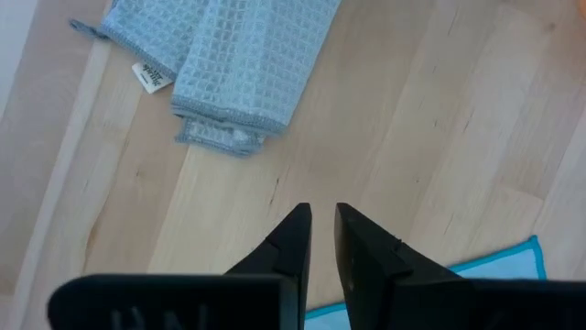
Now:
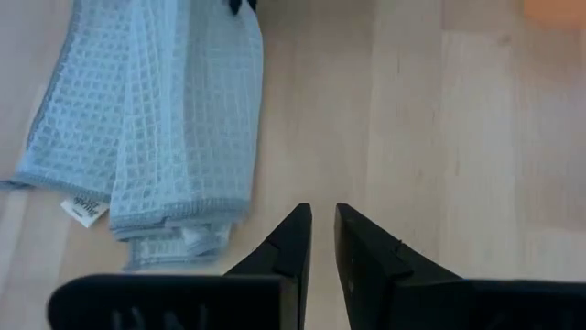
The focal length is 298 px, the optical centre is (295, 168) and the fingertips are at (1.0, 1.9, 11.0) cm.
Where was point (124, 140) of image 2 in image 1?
[202, 33]
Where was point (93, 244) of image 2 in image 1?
[154, 110]
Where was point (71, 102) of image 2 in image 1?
out of view
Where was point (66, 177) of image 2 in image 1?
[143, 45]
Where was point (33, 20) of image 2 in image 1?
out of view
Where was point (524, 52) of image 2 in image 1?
[561, 43]
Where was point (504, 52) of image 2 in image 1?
[545, 38]
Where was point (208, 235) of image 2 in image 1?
[253, 139]
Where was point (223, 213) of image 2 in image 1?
[269, 129]
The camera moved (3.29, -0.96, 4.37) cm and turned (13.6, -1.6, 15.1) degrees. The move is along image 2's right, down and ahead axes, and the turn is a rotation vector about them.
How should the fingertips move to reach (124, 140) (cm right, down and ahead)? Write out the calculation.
Same point in image 1: (202, 33)
Lens distortion: small
Without the rotation = (202, 33) rotated by (-13.6, 1.6, -15.1) degrees = (196, 136)
Disparity in x = 196 - 124 = 72 px
Pixels from centre = 196 - 295 = -99 px
Depth = (focal length × move right - pixels from centre × move ahead) / disparity = (298 × 3.29 - (-99) × 4.37) / 72 = (980.42 - (-432.63)) / 72 = 1413.05 / 72 = 19.6 cm
Right of the camera ≈ -11.4 cm
Down from the camera ≈ -1.8 cm
Offset = (right, down, depth) - fingertips = (-11.4, -1.8, 19.6) - (1.0, 1.9, 11.0) = (-12.4, -3.7, 8.6) cm
Between the fingers? no
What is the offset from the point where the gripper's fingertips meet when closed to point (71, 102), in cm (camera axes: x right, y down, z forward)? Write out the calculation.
Same point in image 1: out of view, so can't triangulate
Estimated depth ≈ 20.3 cm
Right of the camera ≈ -15.5 cm
Down from the camera ≈ -4.6 cm
Offset = (right, down, depth) - fingertips = (-15.5, -4.6, 20.3) - (1.0, 1.9, 11.0) = (-16.5, -6.5, 9.3) cm
Between the fingers? no
